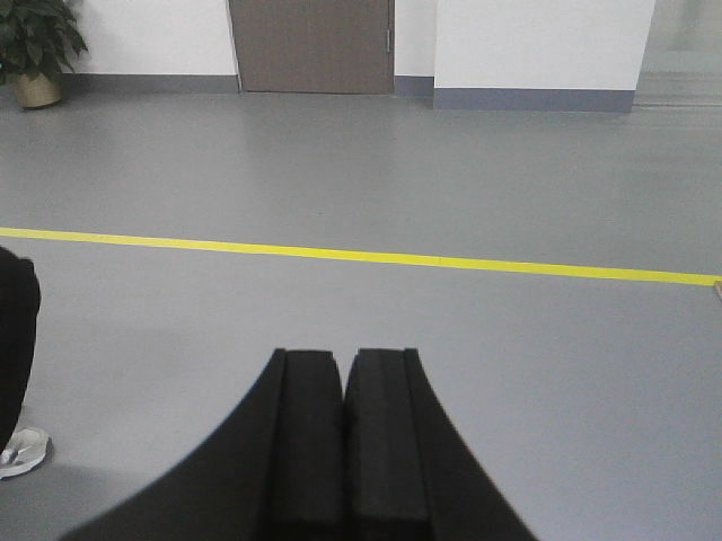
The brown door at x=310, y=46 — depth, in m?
Approximately 3.168 m
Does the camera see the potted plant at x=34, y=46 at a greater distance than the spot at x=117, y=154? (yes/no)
Yes
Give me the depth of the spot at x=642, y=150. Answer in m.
Approximately 2.341 m
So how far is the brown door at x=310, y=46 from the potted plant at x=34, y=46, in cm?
Approximately 150.8 cm
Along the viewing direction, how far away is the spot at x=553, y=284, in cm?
Approximately 159.6 cm
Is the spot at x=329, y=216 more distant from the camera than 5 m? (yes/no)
No
